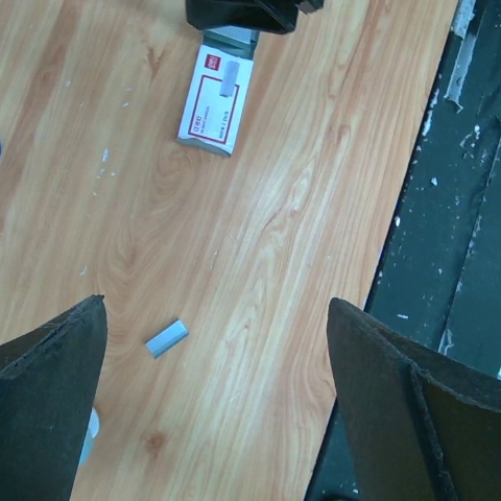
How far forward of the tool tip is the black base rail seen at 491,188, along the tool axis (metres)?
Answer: Ignoring sideways offset, the black base rail seen at 491,188 is ahead of the fingertips along the tool axis by 0.180 metres.
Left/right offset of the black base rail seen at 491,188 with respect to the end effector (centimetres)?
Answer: The left/right displacement of the black base rail seen at 491,188 relative to the tool tip is 21.2 centimetres right.
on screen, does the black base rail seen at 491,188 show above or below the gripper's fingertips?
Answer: The black base rail seen at 491,188 appears above the gripper's fingertips in the photo.
